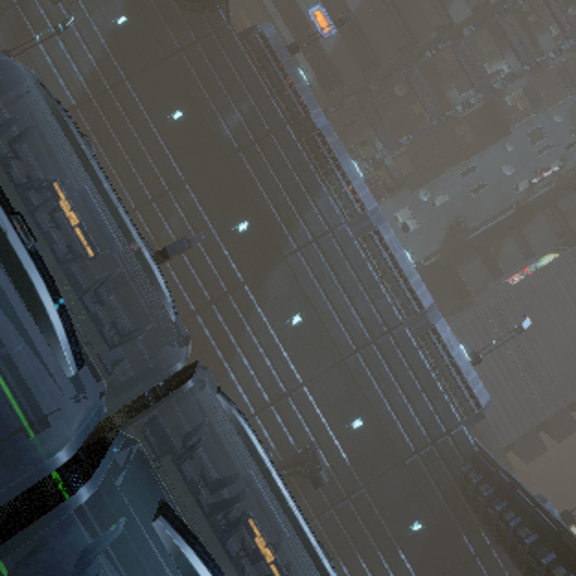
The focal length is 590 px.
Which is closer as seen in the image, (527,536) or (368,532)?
(527,536)

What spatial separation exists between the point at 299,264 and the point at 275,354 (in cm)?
470

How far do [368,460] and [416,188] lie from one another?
21.2 meters

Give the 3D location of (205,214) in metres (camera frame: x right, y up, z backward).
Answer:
(-4.26, 3.94, -30.04)

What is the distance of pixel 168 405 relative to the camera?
29326mm

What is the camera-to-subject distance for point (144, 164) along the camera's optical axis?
29196 mm

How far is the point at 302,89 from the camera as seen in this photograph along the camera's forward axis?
1182 inches

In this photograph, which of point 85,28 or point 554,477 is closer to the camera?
point 85,28

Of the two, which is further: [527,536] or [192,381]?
[527,536]

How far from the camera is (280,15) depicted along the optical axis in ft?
125

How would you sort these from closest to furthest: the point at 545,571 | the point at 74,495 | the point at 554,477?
the point at 74,495
the point at 545,571
the point at 554,477

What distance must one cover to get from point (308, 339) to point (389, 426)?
602cm

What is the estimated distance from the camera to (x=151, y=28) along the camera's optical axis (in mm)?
28377

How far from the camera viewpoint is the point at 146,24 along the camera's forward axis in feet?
93.6

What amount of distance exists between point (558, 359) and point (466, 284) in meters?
8.11

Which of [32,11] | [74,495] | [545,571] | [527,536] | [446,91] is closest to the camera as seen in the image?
[74,495]

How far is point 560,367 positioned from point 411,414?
58.8 feet

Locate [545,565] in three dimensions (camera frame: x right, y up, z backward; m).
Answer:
(9.38, -9.82, -23.46)

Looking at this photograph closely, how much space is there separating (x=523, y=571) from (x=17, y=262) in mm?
25807

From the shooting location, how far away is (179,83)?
29010 mm

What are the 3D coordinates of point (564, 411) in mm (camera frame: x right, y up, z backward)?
(21184, -9006, -47405)

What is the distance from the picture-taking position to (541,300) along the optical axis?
43125 mm

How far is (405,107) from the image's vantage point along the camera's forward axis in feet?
143
